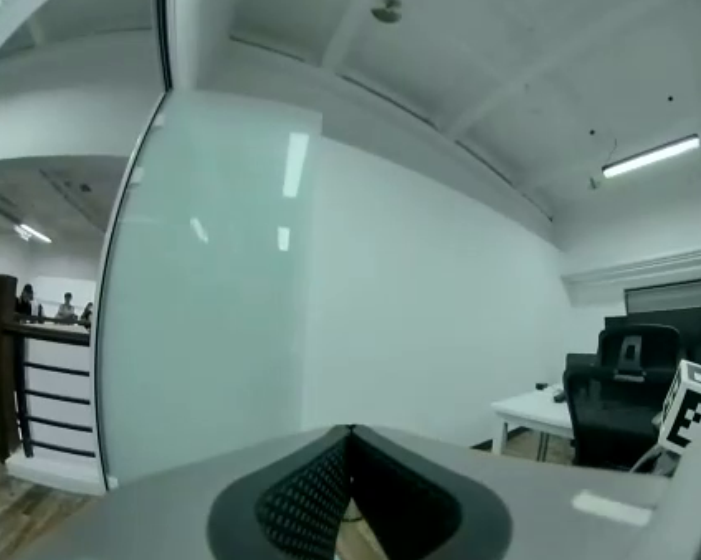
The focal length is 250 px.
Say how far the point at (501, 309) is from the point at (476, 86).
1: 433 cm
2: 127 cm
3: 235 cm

3: 235 cm

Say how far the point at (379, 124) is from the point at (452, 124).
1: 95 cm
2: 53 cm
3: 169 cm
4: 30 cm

1: 95 cm

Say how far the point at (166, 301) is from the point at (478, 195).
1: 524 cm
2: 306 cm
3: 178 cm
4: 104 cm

2: 306 cm

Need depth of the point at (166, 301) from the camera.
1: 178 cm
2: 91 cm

2: 91 cm

